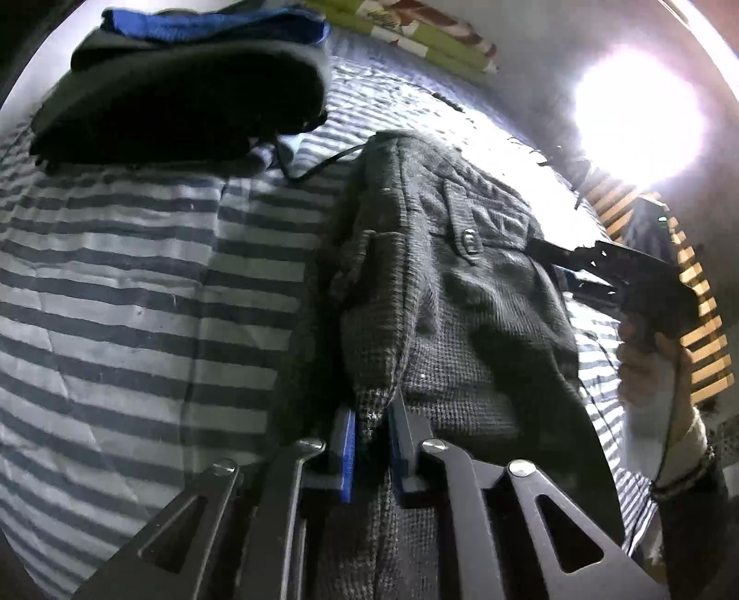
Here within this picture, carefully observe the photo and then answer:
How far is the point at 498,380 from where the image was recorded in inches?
5.86

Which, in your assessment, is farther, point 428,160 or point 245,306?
point 428,160

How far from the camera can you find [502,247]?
20.1 centimetres

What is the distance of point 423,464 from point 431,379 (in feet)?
0.193

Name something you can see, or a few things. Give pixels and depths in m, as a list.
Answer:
- blue-and-white striped quilted bed cover (138, 286): 0.111 m
- grey checked woven pants (462, 286): 0.155 m

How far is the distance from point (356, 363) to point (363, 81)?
449mm

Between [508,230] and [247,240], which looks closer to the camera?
[247,240]

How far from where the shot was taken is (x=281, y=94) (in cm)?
13.8

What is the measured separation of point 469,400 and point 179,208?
197 millimetres

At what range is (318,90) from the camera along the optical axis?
0.141m

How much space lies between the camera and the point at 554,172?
636 mm

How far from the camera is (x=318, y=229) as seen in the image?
0.175 meters

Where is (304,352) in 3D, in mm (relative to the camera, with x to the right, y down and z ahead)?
(-30, 20, 124)

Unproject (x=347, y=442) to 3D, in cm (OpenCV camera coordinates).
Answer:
(-0.7, 4.1, 7.9)

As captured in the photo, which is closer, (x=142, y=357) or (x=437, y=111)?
(x=142, y=357)

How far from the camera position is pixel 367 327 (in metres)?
0.106

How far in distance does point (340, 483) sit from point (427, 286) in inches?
3.74

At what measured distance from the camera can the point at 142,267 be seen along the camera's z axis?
0.115 metres
